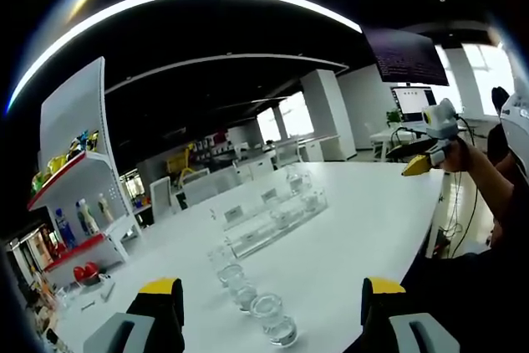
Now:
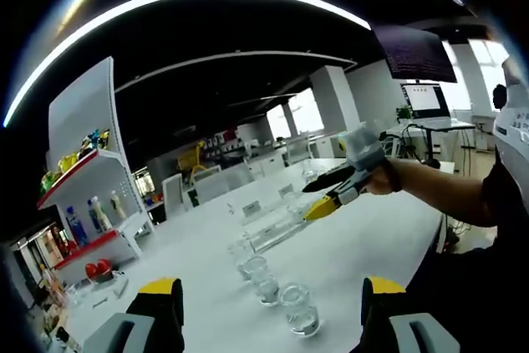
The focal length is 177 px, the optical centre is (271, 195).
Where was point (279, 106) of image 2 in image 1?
[270, 109]
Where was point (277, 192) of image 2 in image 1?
[260, 197]
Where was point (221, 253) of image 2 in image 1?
[204, 259]
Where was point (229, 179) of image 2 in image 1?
[217, 182]
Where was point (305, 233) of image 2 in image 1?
[286, 240]
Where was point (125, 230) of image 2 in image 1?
[112, 233]
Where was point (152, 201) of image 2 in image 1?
[141, 203]
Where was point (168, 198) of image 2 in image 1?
[156, 201]
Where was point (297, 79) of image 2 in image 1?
[288, 83]
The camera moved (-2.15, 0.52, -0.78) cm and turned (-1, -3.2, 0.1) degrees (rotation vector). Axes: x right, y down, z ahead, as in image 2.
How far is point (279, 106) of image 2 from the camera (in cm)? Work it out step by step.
In image 1: (270, 109)
Lens distortion: too large to triangulate
Estimated depth ≈ 549.4 cm
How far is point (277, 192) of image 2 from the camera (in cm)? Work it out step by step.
In image 1: (260, 197)
Lens distortion: small
With the camera's turn undone = (260, 197) rotated by (1, 3.2, -0.1) degrees = (270, 194)
Parallax in x = 270 − 277 = -7 px, too small to triangulate
Estimated depth ≈ 52.6 cm
